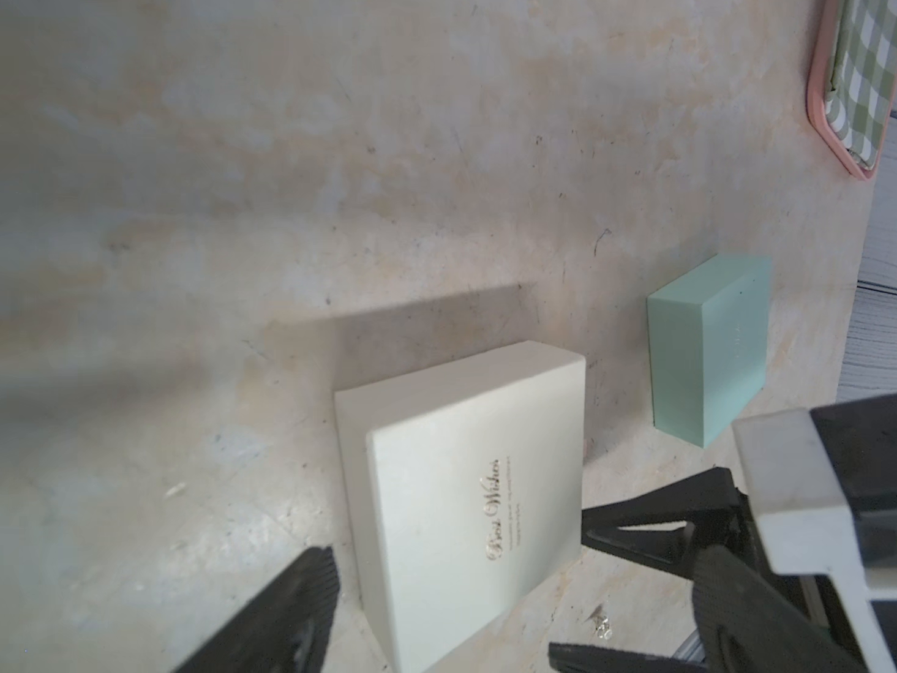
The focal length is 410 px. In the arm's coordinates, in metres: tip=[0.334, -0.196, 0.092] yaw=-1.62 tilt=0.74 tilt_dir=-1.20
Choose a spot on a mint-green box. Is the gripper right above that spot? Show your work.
Mint-green box: pixel (707, 312)
Spot straight below the gripper: (415, 479)
Offset right in the image ≈ 0.185 m
Offset up in the image ≈ 0.031 m
Image right, in the arm's axes = (cos(yaw), sin(yaw)) = (cos(-1.62), sin(-1.62)) = (-0.049, -0.999)
Image up, in the arm's axes = (-sin(yaw), cos(yaw)) = (0.999, -0.049)
Move = offset right · image right + offset up · image up = 0.185 · (-0.049, -0.999) + 0.031 · (0.999, -0.049) = (0.022, -0.186) m
Target = tip + move = (0.334, -0.196) + (0.022, -0.186) = (0.356, -0.382) m
Distance to move = √(0.022² + (-0.186)²) = 0.187 m
Lined up (within 0.02 m)? 0.187 ≥ 0.02, so no
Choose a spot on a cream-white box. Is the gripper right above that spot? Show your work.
Cream-white box: pixel (462, 436)
Spot straight below the gripper: (415, 479)
Offset right in the image ≈ 0.018 m
Offset up in the image ≈ 0.009 m
Image right, in the arm's axes = (cos(yaw), sin(yaw)) = (cos(-1.62), sin(-1.62)) = (-0.049, -0.999)
Image up, in the arm's axes = (-sin(yaw), cos(yaw)) = (0.999, -0.049)
Move = offset right · image right + offset up · image up = 0.018 · (-0.049, -0.999) + 0.009 · (0.999, -0.049) = (0.008, -0.018) m
Target = tip + move = (0.334, -0.196) + (0.008, -0.018) = (0.342, -0.214) m
Distance to move = √(0.008² + (-0.018)²) = 0.01970 m
Lined up (within 0.02 m)? 0.01970 < 0.02, so yes
